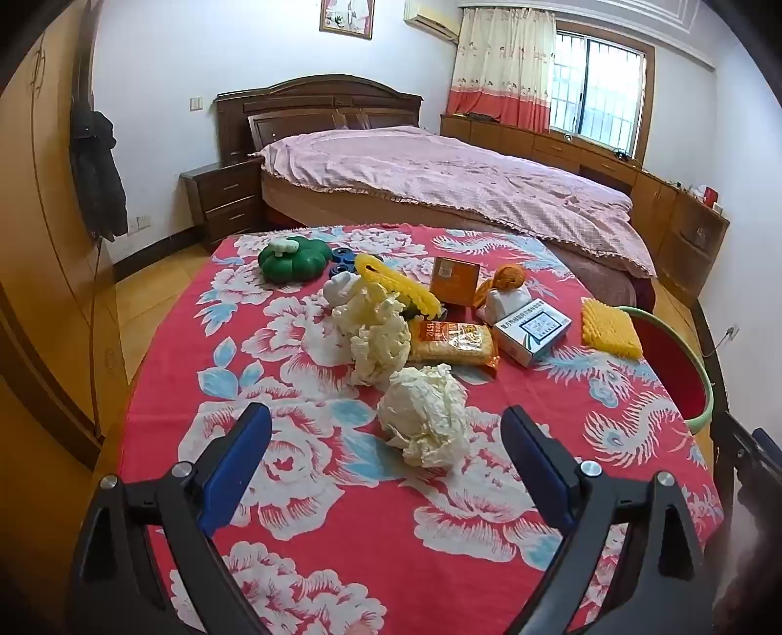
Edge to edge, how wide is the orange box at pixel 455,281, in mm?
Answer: Roughly 46 mm.
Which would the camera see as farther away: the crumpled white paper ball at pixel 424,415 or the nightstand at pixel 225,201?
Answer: I think the nightstand.
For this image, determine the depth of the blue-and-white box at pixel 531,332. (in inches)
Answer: 10.4 in, roughly.
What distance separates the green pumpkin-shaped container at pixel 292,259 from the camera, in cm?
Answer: Somewhere near 34.1 cm.
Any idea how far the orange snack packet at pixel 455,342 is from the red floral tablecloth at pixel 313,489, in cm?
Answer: About 16.0 cm apart.
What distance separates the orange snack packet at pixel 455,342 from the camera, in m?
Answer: 0.249 m or so.
